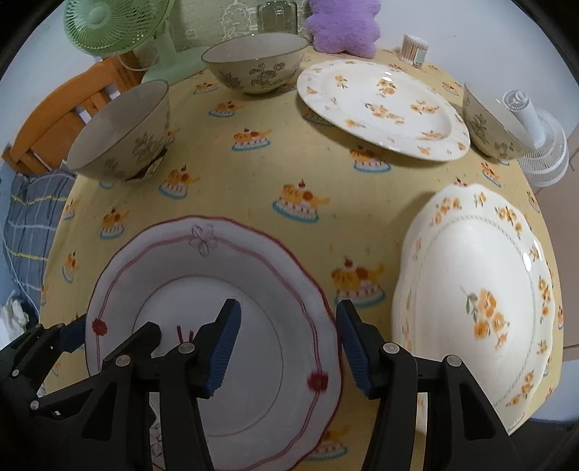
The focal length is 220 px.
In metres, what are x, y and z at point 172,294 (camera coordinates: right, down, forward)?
(-0.077, 0.031, 0.132)

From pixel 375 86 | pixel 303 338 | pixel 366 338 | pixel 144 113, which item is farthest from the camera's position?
pixel 375 86

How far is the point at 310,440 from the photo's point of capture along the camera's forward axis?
82 mm

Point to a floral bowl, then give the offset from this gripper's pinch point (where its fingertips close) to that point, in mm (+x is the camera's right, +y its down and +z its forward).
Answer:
(256,61), offset (-31, -213, 25)

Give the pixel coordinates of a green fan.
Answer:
(113, 25)

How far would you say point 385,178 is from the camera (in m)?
0.176

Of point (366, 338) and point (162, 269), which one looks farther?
point (162, 269)

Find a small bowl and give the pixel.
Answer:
[489,129]

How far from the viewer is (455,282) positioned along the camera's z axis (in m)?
0.130

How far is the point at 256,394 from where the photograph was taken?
0.111m

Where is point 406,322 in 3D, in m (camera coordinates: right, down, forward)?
(0.065, 0.040, 0.105)

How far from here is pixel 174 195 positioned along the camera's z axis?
177mm

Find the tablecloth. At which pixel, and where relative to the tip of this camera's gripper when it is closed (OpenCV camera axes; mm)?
(253, 166), offset (-31, -107, 54)

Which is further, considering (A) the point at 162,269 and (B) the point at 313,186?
(B) the point at 313,186

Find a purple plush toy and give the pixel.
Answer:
(343, 25)

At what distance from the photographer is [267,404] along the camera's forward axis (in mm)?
108

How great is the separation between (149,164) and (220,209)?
97 millimetres

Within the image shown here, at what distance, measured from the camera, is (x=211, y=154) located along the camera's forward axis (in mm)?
192

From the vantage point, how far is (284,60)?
163mm

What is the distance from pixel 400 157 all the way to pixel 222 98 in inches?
8.97

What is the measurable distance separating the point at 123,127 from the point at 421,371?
0.315m

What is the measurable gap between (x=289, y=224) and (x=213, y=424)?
150 mm

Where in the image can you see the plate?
(253, 397)
